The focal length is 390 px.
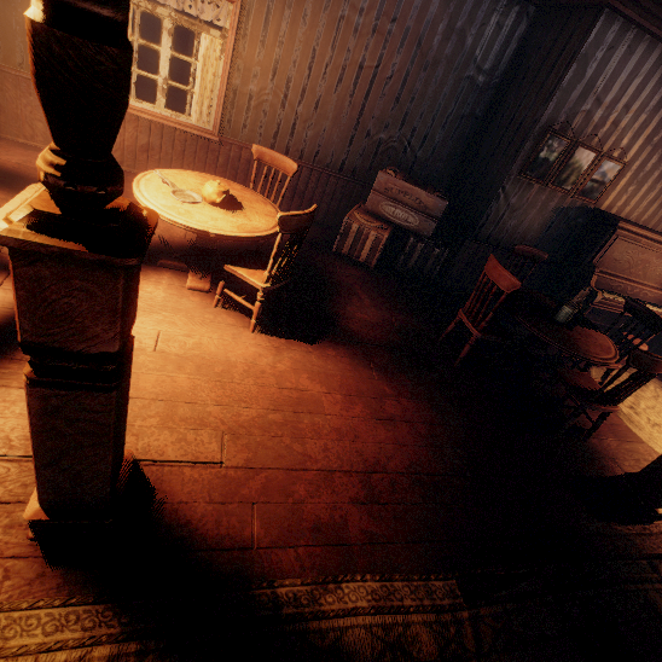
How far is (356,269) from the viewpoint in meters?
5.50

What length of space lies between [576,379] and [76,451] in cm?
432

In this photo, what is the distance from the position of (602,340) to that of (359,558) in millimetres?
3750

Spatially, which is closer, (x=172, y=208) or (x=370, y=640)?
(x=370, y=640)

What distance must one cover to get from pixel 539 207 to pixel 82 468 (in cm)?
621

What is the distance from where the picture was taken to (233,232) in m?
3.32

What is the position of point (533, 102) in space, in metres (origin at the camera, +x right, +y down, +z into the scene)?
(2.67, -3.03, 4.96)

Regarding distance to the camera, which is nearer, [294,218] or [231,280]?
[294,218]

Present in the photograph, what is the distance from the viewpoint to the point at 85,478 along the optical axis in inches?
68.7

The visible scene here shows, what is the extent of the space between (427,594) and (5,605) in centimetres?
207

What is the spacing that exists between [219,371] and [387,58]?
487cm

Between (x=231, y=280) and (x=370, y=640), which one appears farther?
(x=231, y=280)

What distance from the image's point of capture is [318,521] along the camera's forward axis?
2.46 meters

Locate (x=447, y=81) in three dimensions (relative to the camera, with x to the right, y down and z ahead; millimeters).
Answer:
(1702, -3652, 5494)

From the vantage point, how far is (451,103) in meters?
5.69

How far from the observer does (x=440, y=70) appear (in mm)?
5386

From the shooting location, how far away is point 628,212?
5950 millimetres

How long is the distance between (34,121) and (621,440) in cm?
818

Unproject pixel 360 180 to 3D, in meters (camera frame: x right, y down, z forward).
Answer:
(0.48, -2.46, 6.20)

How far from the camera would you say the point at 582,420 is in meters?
4.44

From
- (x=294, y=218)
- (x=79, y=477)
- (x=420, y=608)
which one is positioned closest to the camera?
(x=79, y=477)

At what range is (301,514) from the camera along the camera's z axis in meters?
2.46

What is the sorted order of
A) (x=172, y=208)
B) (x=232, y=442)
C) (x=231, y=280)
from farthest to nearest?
(x=231, y=280), (x=172, y=208), (x=232, y=442)
